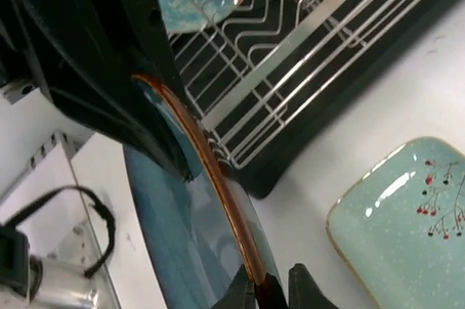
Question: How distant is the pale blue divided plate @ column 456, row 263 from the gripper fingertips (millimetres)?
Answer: about 226 mm

